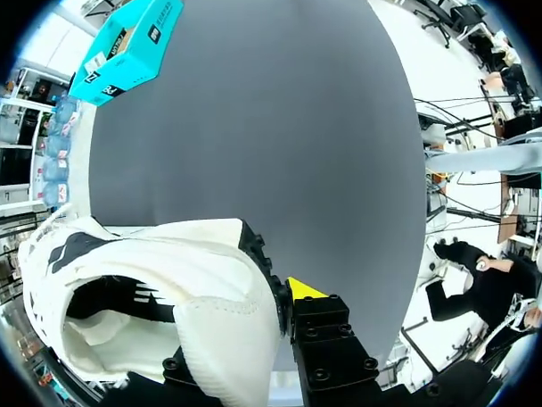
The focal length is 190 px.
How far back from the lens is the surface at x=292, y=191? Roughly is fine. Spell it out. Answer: Three hundred seventy-five millimetres
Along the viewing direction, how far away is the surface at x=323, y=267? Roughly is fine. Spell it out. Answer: Three hundred eighty-four millimetres
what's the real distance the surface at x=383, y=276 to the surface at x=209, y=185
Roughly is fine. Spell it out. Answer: Four hundred sixty-four millimetres
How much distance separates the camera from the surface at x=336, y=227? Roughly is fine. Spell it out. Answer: Three hundred seventy-seven millimetres
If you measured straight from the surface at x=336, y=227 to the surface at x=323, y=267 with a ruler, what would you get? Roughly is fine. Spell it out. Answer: Ninety-three millimetres
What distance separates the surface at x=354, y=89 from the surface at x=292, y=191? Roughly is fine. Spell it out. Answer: Two hundred eighty-seven millimetres
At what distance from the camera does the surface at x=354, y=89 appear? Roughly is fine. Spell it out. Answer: Three hundred fifty-one millimetres
